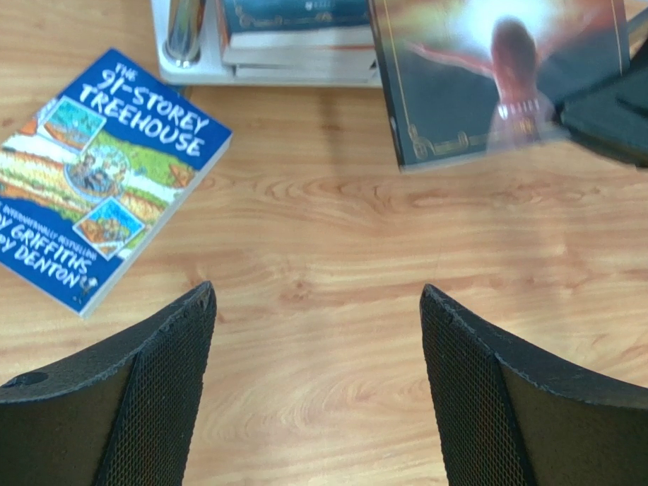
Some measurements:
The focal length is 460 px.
Input: In the frame, which way do you look from the cover at column 497, row 42 to find the blue Treehouse book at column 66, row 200: down or up?
Output: Down
Input: Compared to the blue Treehouse book, does the cover at column 497, row 42 lie to the left or the right in this wrist-camera image?
Output: Right
